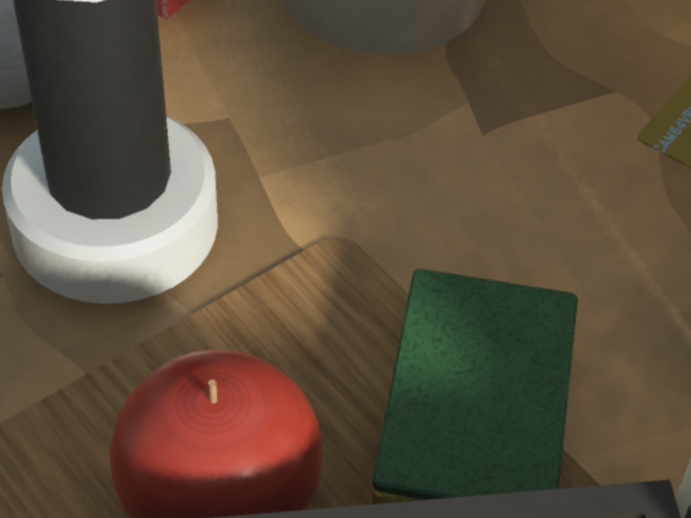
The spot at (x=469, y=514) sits 455 millimeters from the camera.
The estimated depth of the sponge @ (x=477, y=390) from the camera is 540 millimeters.
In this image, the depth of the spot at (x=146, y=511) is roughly 488 millimeters.
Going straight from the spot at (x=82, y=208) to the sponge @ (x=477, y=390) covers 171 millimeters.
